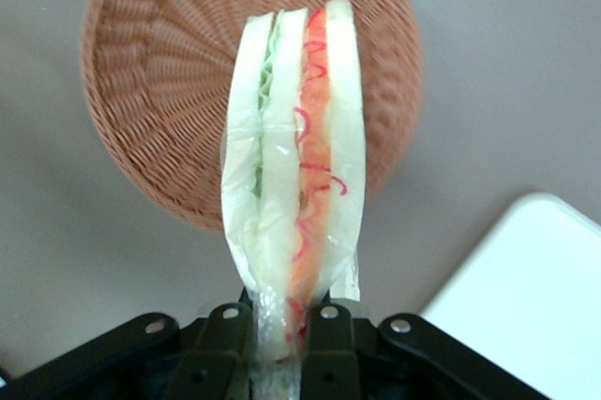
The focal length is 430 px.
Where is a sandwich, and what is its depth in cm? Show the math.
Pixel: (295, 191)
Edges: (222, 181), (365, 181)
Span in pixels = 365 - 222 = 143 px
True span ≈ 5.2 cm
Depth = focal length × true span / span in pixels = 430 × 5.2 / 143 = 15.6 cm
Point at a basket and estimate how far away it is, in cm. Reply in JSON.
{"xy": [167, 69], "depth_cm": 40.5}
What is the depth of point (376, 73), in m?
0.385
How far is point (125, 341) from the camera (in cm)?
10.3
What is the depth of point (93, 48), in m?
0.363
